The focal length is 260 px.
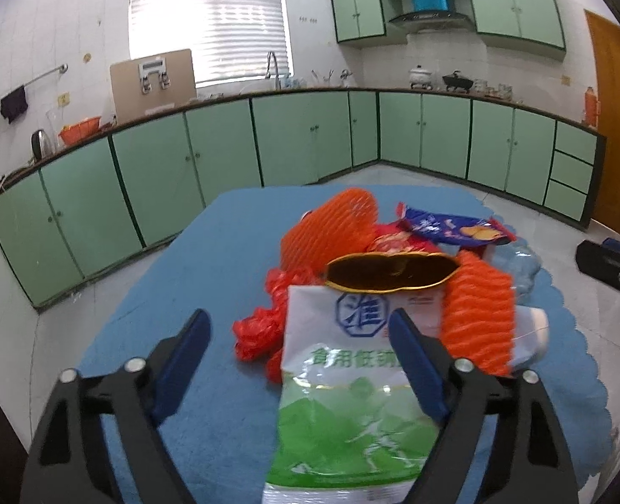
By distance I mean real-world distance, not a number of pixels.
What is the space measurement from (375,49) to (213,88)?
1960mm

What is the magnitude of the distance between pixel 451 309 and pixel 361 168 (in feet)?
7.78

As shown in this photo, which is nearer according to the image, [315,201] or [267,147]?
[315,201]

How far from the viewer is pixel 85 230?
1007 mm

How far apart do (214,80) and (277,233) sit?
189.7cm

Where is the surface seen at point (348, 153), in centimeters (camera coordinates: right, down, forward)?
(33.9, -84.5, 213.6)

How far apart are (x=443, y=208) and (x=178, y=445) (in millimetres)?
486

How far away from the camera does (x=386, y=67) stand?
2.31m

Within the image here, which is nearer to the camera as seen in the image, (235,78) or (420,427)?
(420,427)

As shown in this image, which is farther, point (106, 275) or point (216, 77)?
point (216, 77)

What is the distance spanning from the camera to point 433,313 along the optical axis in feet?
0.54

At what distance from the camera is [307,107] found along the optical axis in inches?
65.80

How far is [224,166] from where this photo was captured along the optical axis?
146.8cm

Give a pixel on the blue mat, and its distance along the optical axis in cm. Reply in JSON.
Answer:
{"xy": [196, 264], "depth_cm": 33.7}

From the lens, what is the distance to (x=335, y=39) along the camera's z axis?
2.13m

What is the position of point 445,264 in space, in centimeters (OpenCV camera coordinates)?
(9.3, 0.9, 16.3)

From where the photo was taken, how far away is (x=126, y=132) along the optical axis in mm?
990

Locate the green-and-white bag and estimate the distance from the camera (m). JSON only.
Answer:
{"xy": [350, 425], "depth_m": 0.137}

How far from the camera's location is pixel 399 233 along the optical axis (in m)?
0.22
